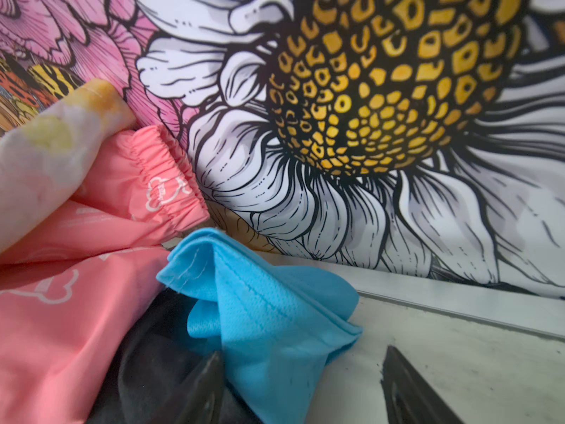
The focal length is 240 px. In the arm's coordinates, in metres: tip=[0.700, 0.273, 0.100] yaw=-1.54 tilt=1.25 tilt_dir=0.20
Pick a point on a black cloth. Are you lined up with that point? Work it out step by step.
Black cloth: at (153, 363)
Going straight down, the gripper lands at: (360, 395)
Offset right in the image: about -0.090 m
Offset up in the image: about 0.010 m
Image right, in the arm's axes = (cos(yaw), sin(yaw)) = (cos(-1.54), sin(-1.54)) = (0.031, -1.000)
Image up, in the arm's axes = (-sin(yaw), cos(yaw)) = (1.000, 0.031)
Move = offset right * image right + offset up * image up = -0.090 * (0.031, -1.000) + 0.010 * (1.000, 0.031) = (0.007, 0.090) m
New position = tip + move = (0.700, 0.273) + (0.007, 0.090) = (0.707, 0.363) m
Length of the move = sqrt(0.007^2 + 0.090^2) = 0.090 m
Lined up (within 0.02 m)? 0.090 >= 0.02, so no
